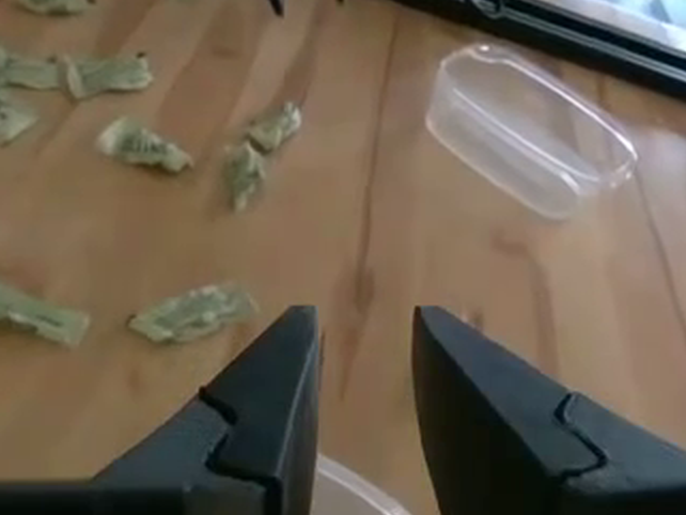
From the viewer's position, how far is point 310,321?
0.100m

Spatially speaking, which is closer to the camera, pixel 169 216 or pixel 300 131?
pixel 169 216

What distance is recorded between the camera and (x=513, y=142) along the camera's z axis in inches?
18.12

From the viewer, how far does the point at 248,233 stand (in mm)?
386

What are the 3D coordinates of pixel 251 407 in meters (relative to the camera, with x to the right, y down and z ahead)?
(-0.010, 0.015, 0.073)

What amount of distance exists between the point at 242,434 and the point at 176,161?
0.352 metres

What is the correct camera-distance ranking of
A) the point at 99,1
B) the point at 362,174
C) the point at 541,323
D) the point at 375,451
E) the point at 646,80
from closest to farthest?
the point at 375,451 < the point at 541,323 < the point at 362,174 < the point at 99,1 < the point at 646,80

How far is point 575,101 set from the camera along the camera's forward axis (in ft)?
1.662

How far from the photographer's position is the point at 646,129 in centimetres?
61.6

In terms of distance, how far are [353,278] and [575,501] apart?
0.326 m

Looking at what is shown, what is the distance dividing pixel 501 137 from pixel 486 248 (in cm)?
8.0

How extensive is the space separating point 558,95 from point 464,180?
10.4 cm

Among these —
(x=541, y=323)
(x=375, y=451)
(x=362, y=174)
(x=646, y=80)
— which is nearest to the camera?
(x=375, y=451)

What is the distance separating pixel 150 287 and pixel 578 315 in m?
0.248

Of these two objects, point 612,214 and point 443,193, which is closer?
point 443,193

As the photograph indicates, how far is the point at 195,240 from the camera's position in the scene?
0.371m

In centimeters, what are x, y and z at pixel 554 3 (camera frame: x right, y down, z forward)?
(22.2, -26.8, 72.8)

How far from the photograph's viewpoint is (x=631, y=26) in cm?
73.2

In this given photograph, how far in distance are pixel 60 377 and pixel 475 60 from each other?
0.363 m

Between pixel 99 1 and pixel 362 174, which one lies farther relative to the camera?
pixel 99 1

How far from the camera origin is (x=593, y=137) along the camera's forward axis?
499 millimetres

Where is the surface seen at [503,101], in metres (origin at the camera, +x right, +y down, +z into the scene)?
(0.116, -0.114, 0.507)

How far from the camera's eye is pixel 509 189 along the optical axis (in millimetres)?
483
